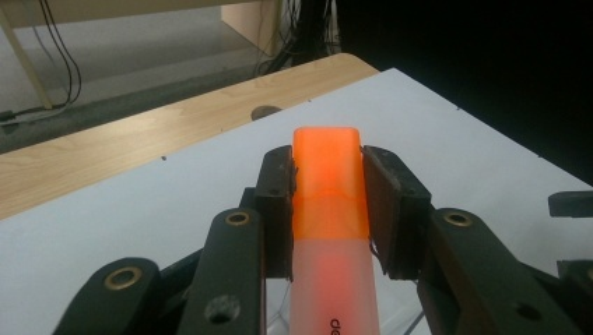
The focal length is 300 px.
Find the depth of point <59, 63>. I need it in centimeters. Digits only.
141.2

Check which of point <326, 133> and point <188, 113> is farther from the camera.
point <188, 113>

What's the camera depth reading for point <445, 133> (centimeters)? Digits only.
40.7

Tell me how far into the scene point <431, 50> sits, measured from the camera. I need it in centimeters. Digits only.
104.8

